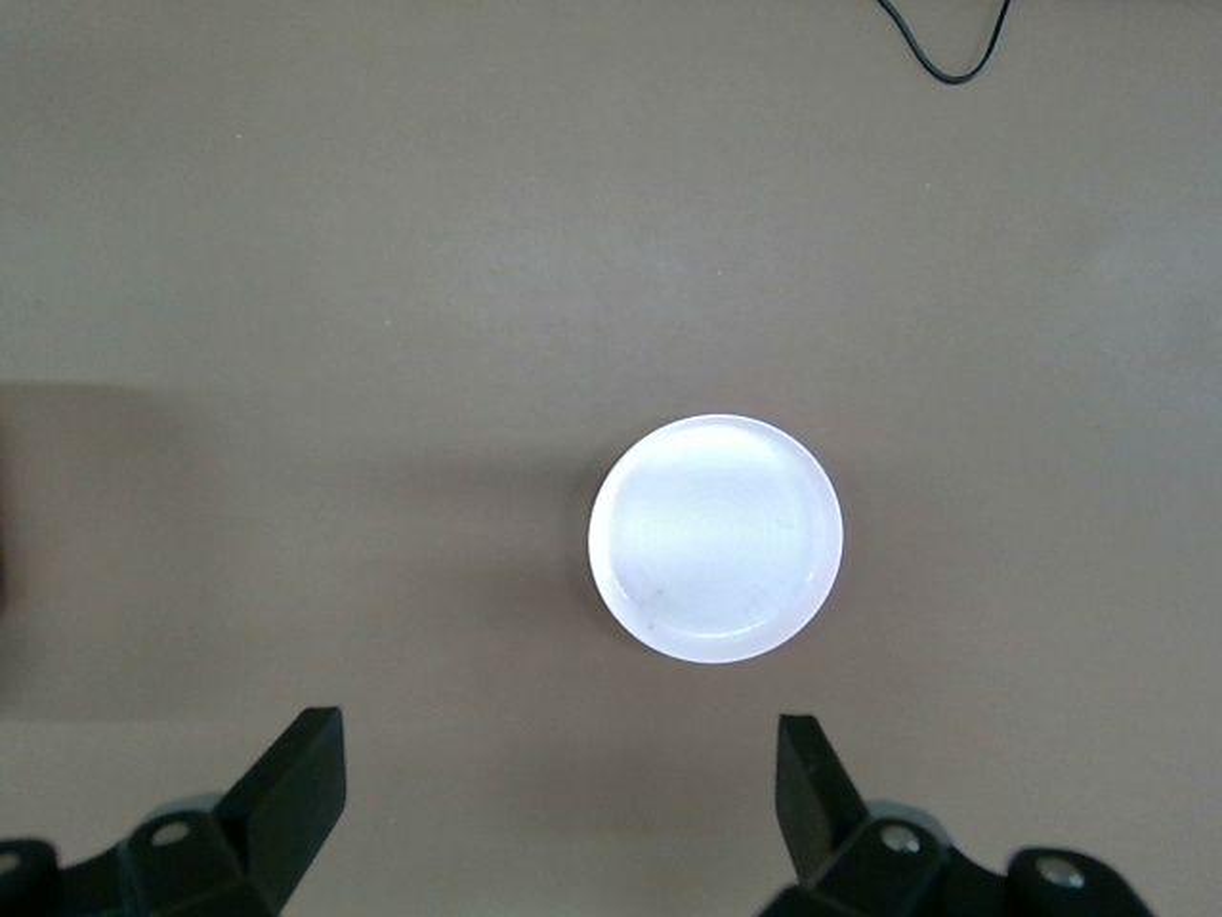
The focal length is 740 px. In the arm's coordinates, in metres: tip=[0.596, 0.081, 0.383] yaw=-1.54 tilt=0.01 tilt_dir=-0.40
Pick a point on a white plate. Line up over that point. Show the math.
White plate: pixel (715, 520)
Going straight down, the gripper lands at: (593, 487)
Gap right in the image: about 0.089 m
Gap up in the image: about -0.025 m
Image right, in the arm's axes = (cos(yaw), sin(yaw)) = (cos(-1.54), sin(-1.54)) = (0.031, -1.000)
Image up, in the arm's axes = (-sin(yaw), cos(yaw)) = (1.000, 0.031)
Move = gap right * image right + gap up * image up = 0.089 * (0.031, -1.000) + (-0.025) * (1.000, 0.031) = (-0.022, -0.090) m
Target = tip + move = (0.596, 0.081) + (-0.022, -0.090) = (0.574, -0.009) m
Distance to move = sqrt((-0.022)^2 + (-0.090)^2) = 0.093 m
Lined up already (within 0.02 m)? 0.093 >= 0.02, so no
